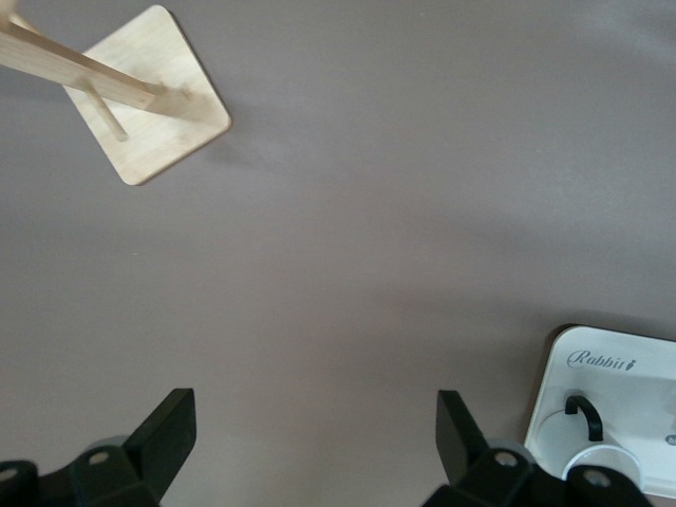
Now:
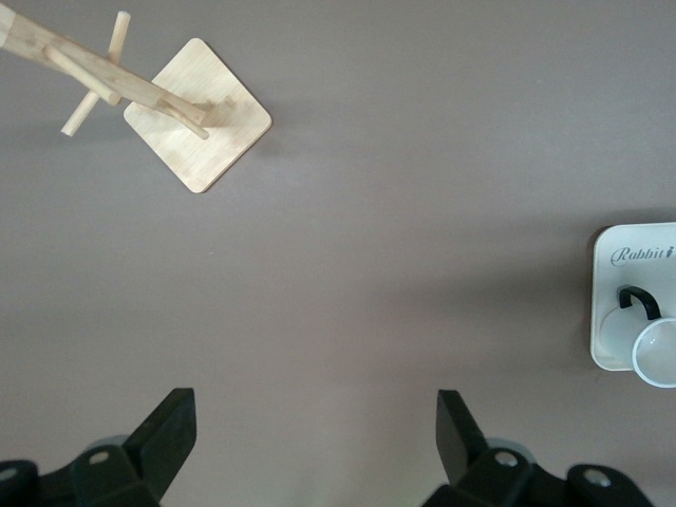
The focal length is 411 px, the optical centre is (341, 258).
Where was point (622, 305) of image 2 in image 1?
[567, 411]
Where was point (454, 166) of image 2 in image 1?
[424, 221]
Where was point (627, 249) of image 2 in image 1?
[588, 353]
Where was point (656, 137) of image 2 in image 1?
[648, 241]
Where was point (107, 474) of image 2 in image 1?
on the gripper
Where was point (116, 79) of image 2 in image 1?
out of view
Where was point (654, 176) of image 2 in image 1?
[635, 282]
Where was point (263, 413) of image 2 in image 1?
hidden
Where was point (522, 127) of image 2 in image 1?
[508, 195]
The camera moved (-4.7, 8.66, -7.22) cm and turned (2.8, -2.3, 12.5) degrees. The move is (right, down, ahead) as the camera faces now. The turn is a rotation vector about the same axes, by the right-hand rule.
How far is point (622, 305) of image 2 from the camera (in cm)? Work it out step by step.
Match in image 1: (567, 411)
Lens distortion: small
With the camera's turn undone = (567, 411) rotated by (-2.8, 2.3, -12.5) degrees = (624, 381)
Shift in y = 381 - 305 = 76 px
Pixels from centre = 381 - 258 = 123 px
Depth = (focal length · move down - pixels from centre · move ahead) / shift = (411 · 8.66 - 123 · (-7.22)) / 76 = (3559.26 - (-888.06)) / 76 = 4447.32 / 76 = 58.5 cm
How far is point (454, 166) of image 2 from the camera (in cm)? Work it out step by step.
Match in image 1: (424, 221)
Lens distortion: small
With the camera's turn undone = (424, 221) rotated by (-2.8, 2.3, -12.5) degrees = (433, 222)
Shift in y = 222 - 166 = 56 px
Pixels from centre = 222 - 258 = -36 px
Depth = (focal length · move down - pixels from centre · move ahead) / shift = (411 · 8.66 - (-36) · (-7.22)) / 56 = (3559.26 - 259.92) / 56 = 3299.34 / 56 = 58.9 cm
